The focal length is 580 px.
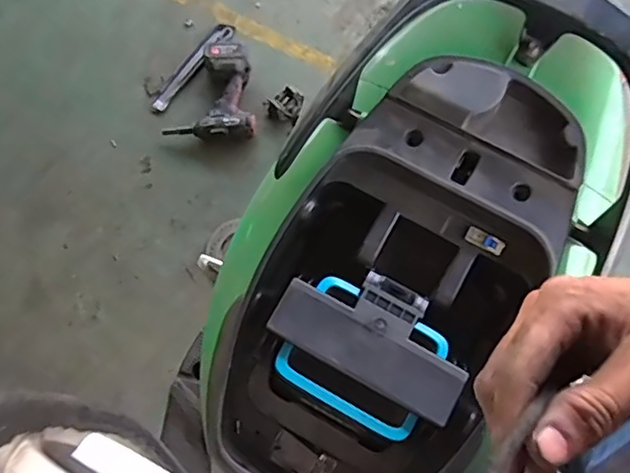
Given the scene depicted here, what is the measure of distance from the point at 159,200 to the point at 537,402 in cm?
136.1

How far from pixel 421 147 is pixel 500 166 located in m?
0.094

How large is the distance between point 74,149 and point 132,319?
0.504 metres

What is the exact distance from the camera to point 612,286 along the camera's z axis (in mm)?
270

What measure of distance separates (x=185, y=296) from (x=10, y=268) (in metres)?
0.450

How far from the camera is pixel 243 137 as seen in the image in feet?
4.949

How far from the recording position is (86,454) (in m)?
0.410

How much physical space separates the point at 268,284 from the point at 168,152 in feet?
2.949

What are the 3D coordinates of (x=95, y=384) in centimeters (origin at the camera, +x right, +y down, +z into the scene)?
(-50.7, 34.3, 134.9)

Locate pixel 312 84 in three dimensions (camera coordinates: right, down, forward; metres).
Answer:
(-0.008, -0.398, 1.526)

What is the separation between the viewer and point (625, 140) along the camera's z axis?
70.7 centimetres

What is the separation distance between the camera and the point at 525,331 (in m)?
0.267

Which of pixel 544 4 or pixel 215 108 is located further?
pixel 215 108

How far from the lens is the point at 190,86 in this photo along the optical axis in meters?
1.561

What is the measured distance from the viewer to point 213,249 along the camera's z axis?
1490 millimetres

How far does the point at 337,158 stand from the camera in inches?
27.54

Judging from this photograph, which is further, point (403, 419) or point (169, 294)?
point (169, 294)

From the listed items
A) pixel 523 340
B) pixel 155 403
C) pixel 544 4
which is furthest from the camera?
pixel 155 403

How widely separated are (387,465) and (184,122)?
1070 millimetres

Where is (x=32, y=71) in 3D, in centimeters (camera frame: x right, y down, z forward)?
(-80.8, -47.3, 167.0)

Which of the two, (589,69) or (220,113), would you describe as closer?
(589,69)

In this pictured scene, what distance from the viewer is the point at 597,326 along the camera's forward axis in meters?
0.262

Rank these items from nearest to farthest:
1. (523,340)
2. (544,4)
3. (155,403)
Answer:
(523,340) → (544,4) → (155,403)
